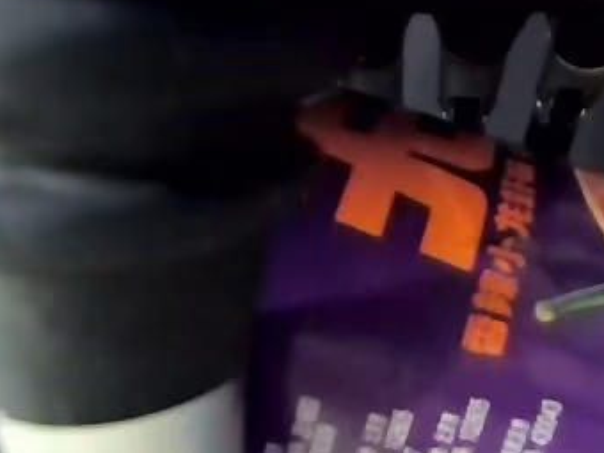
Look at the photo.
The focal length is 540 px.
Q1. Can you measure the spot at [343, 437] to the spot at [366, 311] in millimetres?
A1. 18 millimeters

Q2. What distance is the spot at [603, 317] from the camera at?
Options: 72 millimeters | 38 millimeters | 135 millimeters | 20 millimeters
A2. 72 millimeters

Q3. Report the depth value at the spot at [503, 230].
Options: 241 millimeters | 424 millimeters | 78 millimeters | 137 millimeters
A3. 78 millimeters

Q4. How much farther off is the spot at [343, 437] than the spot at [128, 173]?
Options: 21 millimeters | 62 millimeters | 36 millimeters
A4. 21 millimeters

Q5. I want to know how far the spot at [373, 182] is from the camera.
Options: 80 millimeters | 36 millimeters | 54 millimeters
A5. 80 millimeters

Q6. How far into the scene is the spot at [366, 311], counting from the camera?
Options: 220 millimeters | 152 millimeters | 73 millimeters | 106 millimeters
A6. 73 millimeters

